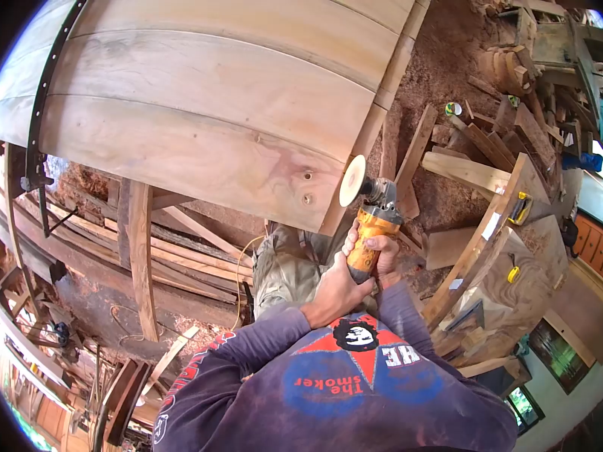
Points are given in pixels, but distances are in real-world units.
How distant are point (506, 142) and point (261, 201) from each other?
170.8 centimetres

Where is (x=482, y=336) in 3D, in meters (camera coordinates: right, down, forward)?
(0.796, 0.492, 0.705)

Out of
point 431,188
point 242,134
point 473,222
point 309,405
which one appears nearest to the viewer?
point 309,405

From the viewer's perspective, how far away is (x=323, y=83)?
356mm

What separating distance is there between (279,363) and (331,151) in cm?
36.4

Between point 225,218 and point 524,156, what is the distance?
1.392m

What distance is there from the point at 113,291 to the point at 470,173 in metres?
2.509

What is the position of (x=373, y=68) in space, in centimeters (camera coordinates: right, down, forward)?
(13.0, -30.1, 35.1)

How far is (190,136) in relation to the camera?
1.180 feet

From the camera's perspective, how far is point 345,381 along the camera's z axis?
230mm

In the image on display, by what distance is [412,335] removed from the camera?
0.380 metres

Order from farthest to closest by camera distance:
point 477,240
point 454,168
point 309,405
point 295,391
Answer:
point 454,168 > point 477,240 > point 295,391 > point 309,405

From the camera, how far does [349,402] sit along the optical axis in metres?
0.192

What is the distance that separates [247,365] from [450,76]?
179.0 cm

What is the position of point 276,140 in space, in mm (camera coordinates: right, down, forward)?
(-45, -151, 388)

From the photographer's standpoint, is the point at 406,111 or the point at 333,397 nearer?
the point at 333,397

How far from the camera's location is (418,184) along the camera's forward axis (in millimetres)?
1312

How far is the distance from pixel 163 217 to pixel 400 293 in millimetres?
1210

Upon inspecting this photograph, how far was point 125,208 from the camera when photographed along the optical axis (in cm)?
43.9

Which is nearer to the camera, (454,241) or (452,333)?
(452,333)

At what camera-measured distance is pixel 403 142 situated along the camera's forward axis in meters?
1.245

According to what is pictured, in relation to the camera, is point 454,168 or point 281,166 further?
point 454,168

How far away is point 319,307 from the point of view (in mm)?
403
